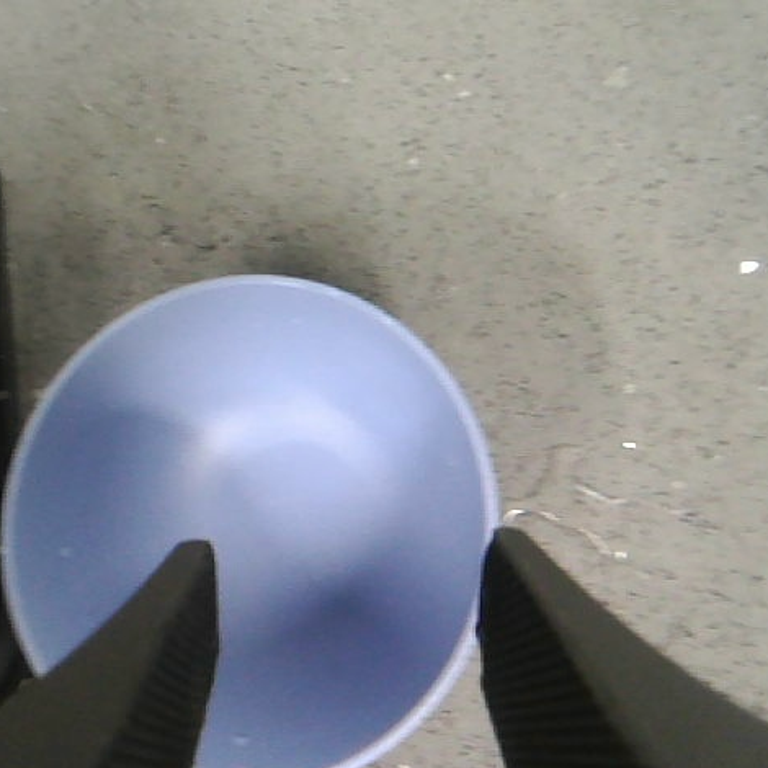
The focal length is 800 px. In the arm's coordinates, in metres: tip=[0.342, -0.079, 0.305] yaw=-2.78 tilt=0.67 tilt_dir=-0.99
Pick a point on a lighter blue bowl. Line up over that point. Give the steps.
Lighter blue bowl: pixel (247, 520)
Going straight down, the gripper lands at: (435, 602)
Error right in the picture ≈ -0.071 m
Error up in the picture ≈ 0.032 m
Picture right, in the arm's axes = (cos(yaw), sin(yaw)) = (cos(-2.78), sin(-2.78)) = (-0.935, -0.354)
Picture up, in the arm's axes = (-sin(yaw), cos(yaw)) = (0.354, -0.935)
Move = error right × picture right + error up × picture up = -0.071 × (-0.935, -0.354) + 0.032 × (0.354, -0.935) = (0.078, -0.005) m
New position = tip + move = (0.342, -0.079) + (0.078, -0.005) = (0.420, -0.084) m
Length of the move = √(0.078² + (-0.005)²) = 0.078 m
Lined up before moving (within 0.02 m)? 0.078 ≥ 0.02, so no
